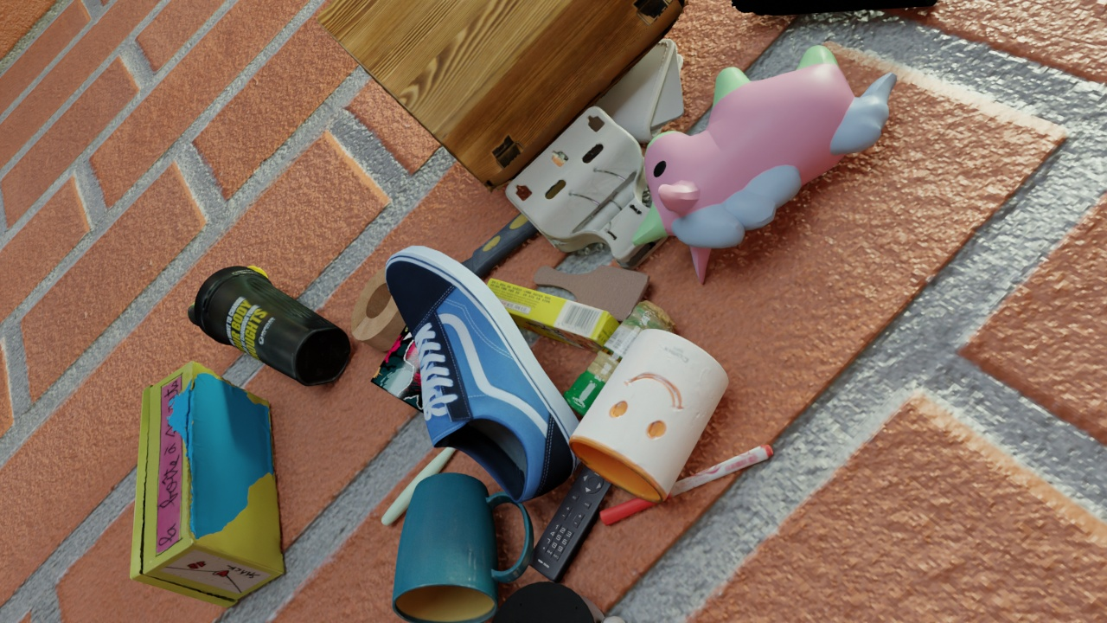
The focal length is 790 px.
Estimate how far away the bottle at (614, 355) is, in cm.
66.7
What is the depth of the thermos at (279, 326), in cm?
90.7
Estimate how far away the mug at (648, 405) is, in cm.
60.0
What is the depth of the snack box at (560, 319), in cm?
73.1
